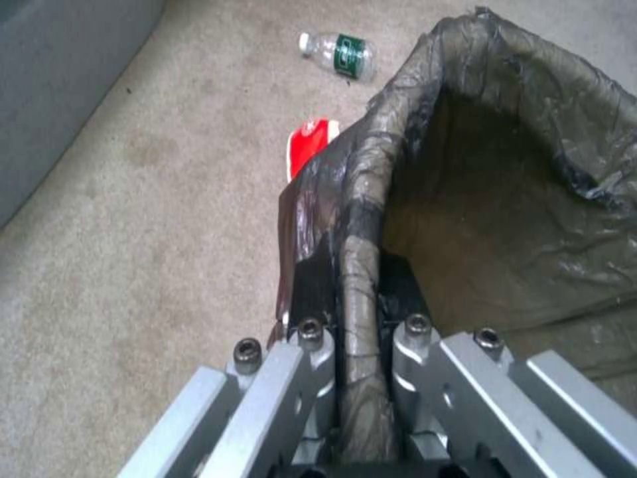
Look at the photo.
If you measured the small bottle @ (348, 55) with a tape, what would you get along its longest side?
0.180 meters.
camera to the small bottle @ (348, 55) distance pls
0.712 meters.
